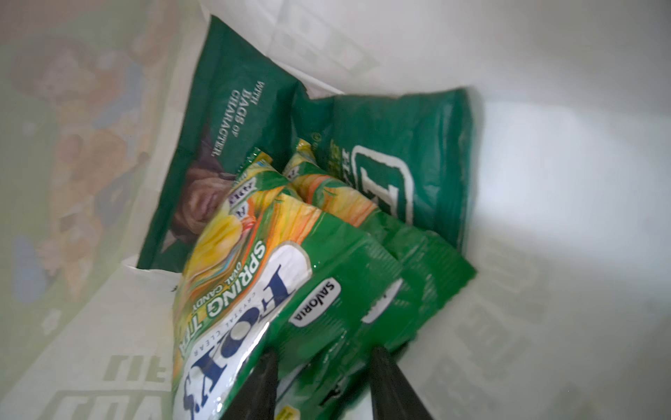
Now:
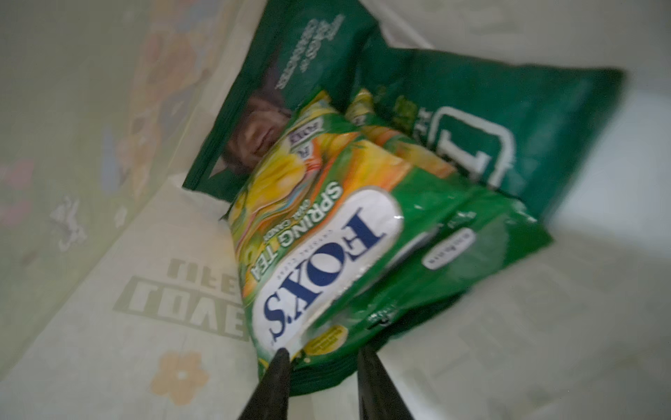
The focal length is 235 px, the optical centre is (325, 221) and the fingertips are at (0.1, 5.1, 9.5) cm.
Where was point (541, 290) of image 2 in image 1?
[485, 328]
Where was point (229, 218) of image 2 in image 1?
[176, 290]
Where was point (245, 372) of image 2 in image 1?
out of view
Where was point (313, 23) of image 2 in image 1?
[237, 93]
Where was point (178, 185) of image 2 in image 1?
[132, 267]
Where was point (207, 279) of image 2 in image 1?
[154, 372]
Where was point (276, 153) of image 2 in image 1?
[217, 216]
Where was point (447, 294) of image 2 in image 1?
[393, 347]
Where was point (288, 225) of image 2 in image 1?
[219, 292]
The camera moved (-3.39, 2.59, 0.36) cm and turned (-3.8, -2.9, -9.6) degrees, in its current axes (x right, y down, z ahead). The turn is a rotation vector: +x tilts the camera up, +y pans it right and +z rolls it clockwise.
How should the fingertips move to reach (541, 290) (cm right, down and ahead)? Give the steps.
Match in image 1: (485, 328)
Lens distortion: small
Without the rotation = (485, 328) rotated by (3.8, 2.9, 9.6) degrees = (478, 339)
Disparity in x = 478 - 541 = -63 px
Pixels from centre = 478 - 325 = 153 px
Depth = (focal length * move right - pixels from centre * move ahead) / disparity = (235 * (-3.39) - 153 * 0.36) / (-63) = (-796.65 - 55.08) / (-63) = -851.73 / (-63) = 13.5 cm
Right of the camera: about 12.4 cm
Down from the camera: about 3.6 cm
Offset = (right, down, depth) - fingertips = (12.4, 3.6, 13.5) - (0.1, 5.1, 9.5) = (12.3, -1.5, 4.0) cm
Between the fingers? no
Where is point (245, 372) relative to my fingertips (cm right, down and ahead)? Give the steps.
Match in image 1: out of view, so can't triangulate
Estimated depth: about 16.1 cm
Right of the camera: about -5.5 cm
Down from the camera: about 9.6 cm
Offset = (right, down, depth) - fingertips = (-5.5, 9.6, 16.1) - (0.1, 5.1, 9.5) = (-5.6, 4.5, 6.6) cm
Between the fingers? no
